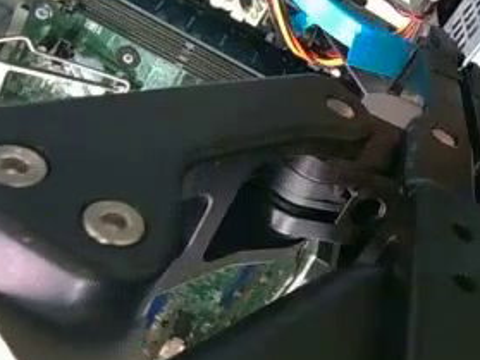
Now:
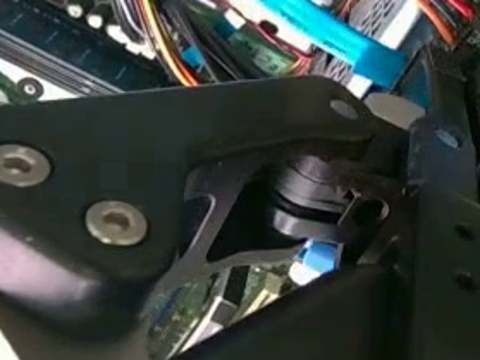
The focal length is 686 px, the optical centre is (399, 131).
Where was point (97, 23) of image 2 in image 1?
out of view
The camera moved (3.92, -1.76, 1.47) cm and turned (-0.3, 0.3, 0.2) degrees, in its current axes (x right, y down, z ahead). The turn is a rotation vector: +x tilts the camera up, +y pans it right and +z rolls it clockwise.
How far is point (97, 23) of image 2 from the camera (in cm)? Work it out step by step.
Match in image 1: out of view, so can't triangulate
Depth by eye ~ 29.2 cm
